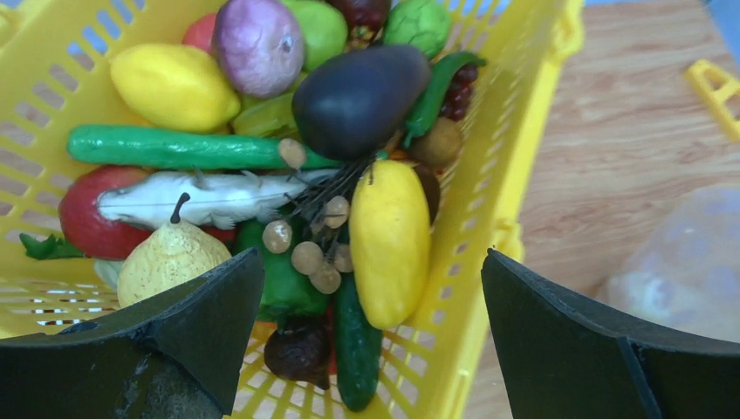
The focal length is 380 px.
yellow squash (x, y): (x=388, y=240)
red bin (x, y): Not in this picture.
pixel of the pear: (x=166, y=257)
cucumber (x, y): (x=174, y=147)
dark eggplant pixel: (x=358, y=97)
